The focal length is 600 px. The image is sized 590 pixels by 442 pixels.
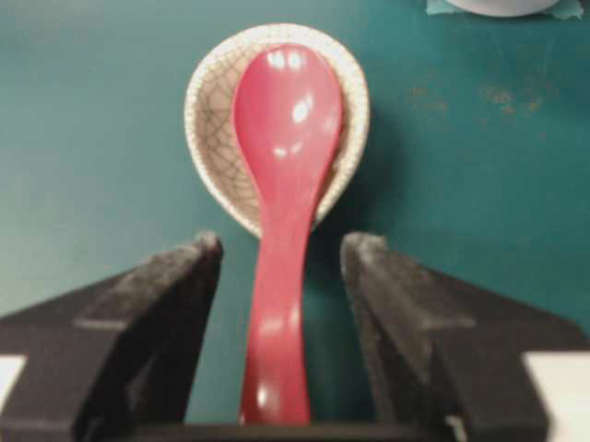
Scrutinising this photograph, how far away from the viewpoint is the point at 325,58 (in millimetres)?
209

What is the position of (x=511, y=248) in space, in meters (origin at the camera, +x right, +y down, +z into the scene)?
(0.072, 0.006, 0.195)

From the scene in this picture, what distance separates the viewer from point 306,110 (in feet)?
0.647

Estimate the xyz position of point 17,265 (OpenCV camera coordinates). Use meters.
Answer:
(-0.092, 0.012, 0.202)

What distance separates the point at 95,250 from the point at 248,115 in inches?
2.73

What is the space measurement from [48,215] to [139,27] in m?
0.098

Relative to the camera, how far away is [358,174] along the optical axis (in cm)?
21.3

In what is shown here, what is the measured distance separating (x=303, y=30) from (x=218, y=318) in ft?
0.345

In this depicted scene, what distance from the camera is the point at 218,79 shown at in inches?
8.21

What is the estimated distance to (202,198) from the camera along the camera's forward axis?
0.212 meters

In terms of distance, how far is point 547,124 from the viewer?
0.219m

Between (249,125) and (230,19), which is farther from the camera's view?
(230,19)

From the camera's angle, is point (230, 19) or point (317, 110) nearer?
point (317, 110)

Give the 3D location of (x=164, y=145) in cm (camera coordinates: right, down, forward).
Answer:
(-4.8, -3.2, 22.5)

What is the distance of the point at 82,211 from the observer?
0.696 feet

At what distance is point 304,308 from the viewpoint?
189mm

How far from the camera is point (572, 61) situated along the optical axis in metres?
0.235

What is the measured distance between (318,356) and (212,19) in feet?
0.516

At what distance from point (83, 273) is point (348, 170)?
9.4 cm

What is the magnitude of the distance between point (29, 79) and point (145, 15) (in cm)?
5.7

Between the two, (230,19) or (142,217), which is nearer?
(142,217)
